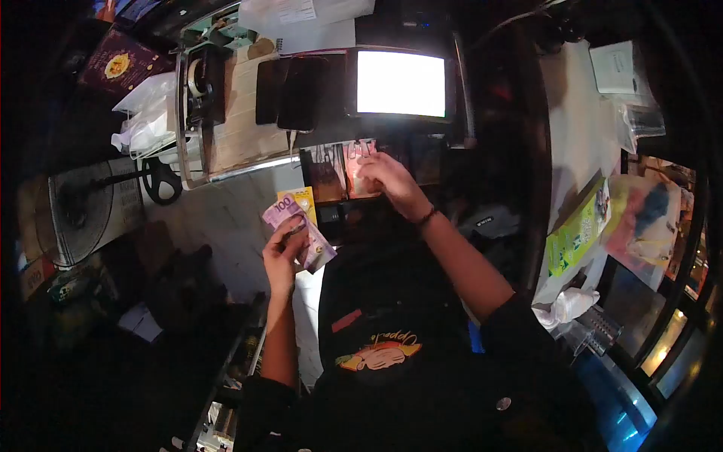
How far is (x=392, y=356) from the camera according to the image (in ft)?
0.80

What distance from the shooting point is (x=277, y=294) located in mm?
355

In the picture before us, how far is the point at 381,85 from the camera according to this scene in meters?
0.36

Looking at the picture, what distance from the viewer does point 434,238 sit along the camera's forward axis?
34.0cm

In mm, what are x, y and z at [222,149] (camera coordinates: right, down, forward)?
(-360, -185, 457)

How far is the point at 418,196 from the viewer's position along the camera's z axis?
0.33 m

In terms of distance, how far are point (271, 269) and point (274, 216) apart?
0.10m

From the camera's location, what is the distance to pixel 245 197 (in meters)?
1.10

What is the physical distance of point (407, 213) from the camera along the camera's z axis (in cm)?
34.4

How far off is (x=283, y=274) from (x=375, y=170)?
0.728 feet

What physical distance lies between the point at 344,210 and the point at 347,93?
0.25m

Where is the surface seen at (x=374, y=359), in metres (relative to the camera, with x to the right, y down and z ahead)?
(0.005, 0.162, 0.245)

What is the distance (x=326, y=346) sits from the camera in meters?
0.43

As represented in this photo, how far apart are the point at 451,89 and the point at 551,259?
1.311 ft

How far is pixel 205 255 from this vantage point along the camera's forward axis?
123.5 centimetres

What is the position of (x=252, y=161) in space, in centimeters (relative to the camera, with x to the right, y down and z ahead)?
(-27.6, -14.9, 47.9)

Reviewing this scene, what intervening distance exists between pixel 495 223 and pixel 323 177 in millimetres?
554
